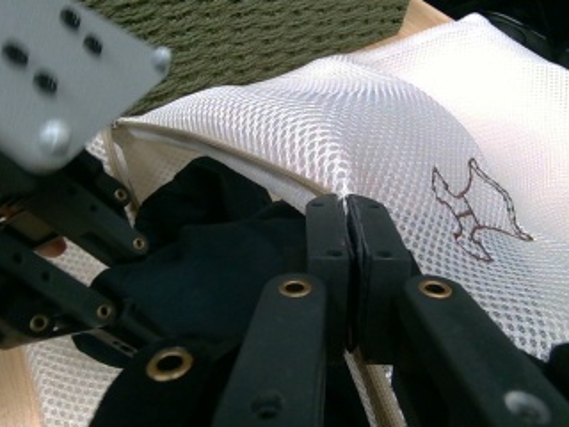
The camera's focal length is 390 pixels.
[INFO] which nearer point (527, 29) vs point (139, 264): point (139, 264)
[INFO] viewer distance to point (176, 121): 0.19 m
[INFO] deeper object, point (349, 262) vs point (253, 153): point (253, 153)
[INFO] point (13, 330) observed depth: 0.12 m
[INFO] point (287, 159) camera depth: 0.15 m
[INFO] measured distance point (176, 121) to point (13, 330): 0.11 m
